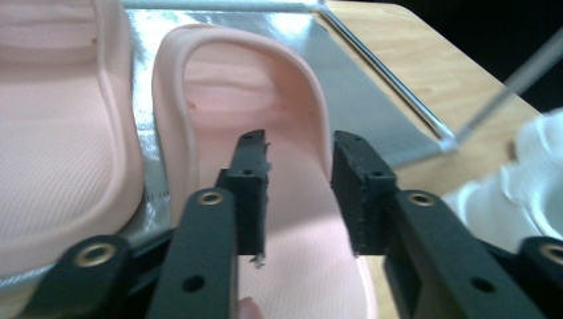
Question: Need the farther of pixel (90,161) and pixel (466,68) from the camera.
Answer: pixel (466,68)

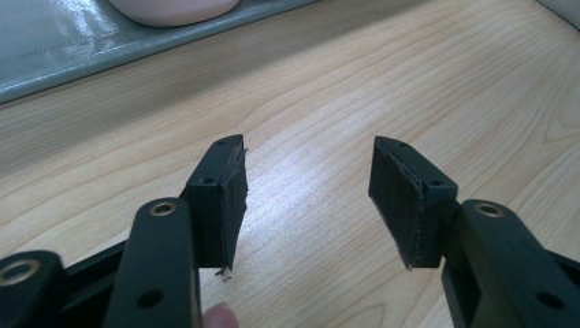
Question: Need the farther of pixel (339,194) and pixel (156,235) from the camera.
Answer: pixel (339,194)

